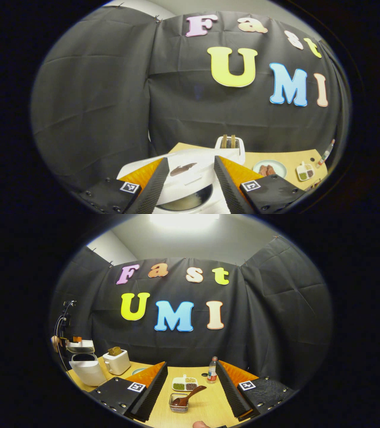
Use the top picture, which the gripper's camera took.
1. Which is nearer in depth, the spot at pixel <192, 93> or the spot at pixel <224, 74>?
spot at pixel <224, 74>
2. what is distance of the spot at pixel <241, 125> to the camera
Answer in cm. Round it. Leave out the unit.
65
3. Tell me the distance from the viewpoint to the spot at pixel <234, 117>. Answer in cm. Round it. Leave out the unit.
67
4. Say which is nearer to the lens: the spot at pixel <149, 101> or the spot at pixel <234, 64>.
spot at pixel <234, 64>
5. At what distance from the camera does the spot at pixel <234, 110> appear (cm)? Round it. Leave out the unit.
66
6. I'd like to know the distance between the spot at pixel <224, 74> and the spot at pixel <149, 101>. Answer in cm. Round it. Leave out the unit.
68
